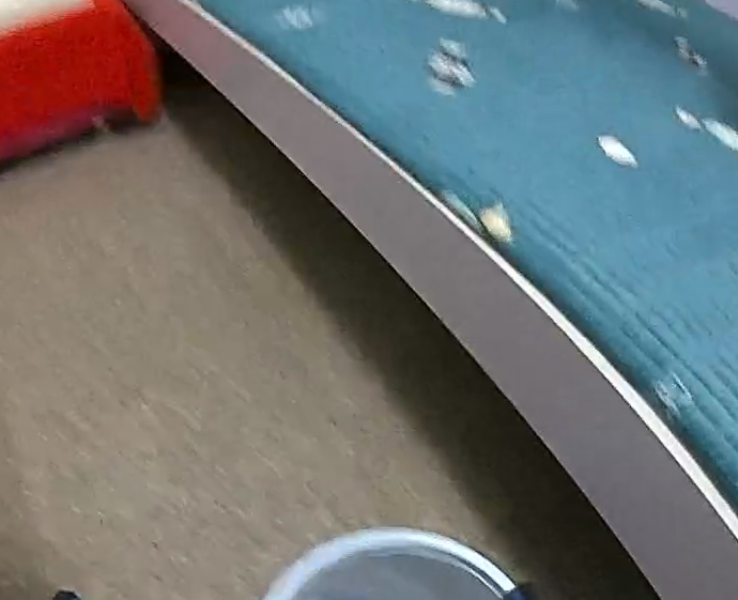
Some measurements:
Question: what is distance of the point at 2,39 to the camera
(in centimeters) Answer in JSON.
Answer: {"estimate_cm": 110.7}

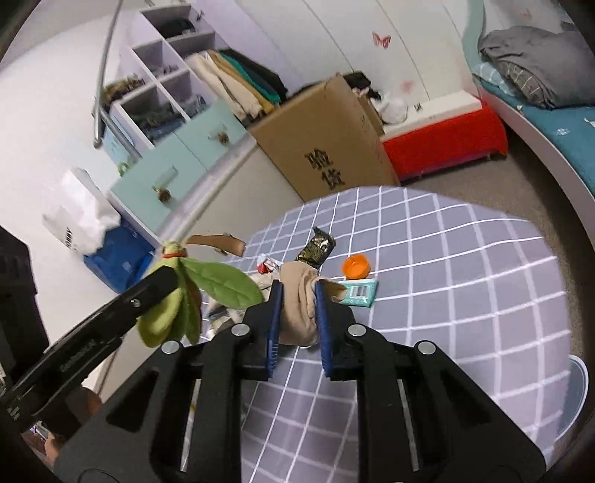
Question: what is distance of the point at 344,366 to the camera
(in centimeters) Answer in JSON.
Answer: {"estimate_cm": 6.2}

